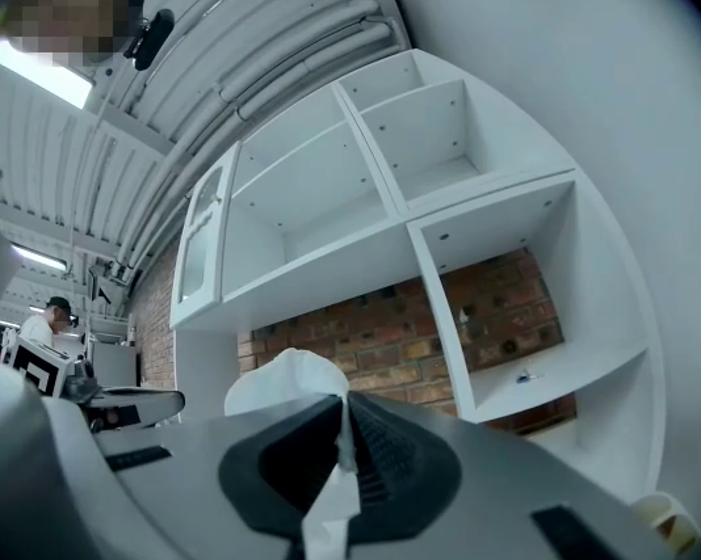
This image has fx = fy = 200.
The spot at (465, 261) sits 38.9 cm from the camera.
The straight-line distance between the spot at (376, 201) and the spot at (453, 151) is 27.0 cm.
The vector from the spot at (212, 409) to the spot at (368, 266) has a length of 63.9 cm.
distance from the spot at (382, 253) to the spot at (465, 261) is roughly 19.6 cm
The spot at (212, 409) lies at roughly 46.5 cm from the camera.
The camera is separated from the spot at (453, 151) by 48.6 cm.
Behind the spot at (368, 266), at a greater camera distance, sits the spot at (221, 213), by 9.0 cm.
